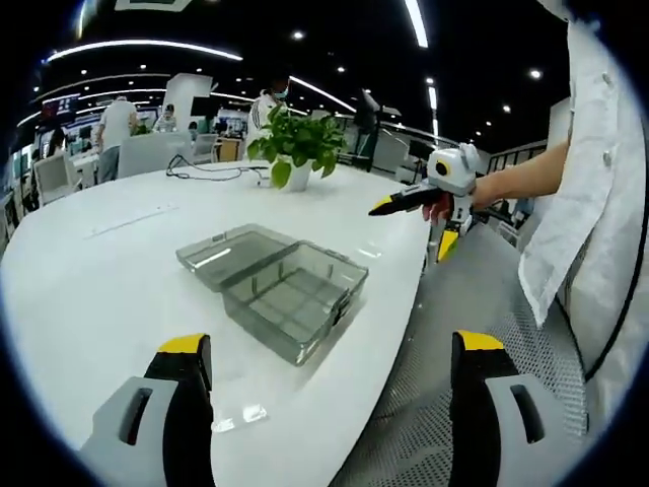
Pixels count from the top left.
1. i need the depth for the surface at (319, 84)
Around 423.9 centimeters
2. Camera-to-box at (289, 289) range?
Around 29.5 centimeters
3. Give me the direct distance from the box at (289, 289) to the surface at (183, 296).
Around 15.2 centimeters
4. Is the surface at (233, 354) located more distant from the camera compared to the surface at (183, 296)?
No
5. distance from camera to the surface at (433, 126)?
Around 475.1 centimeters
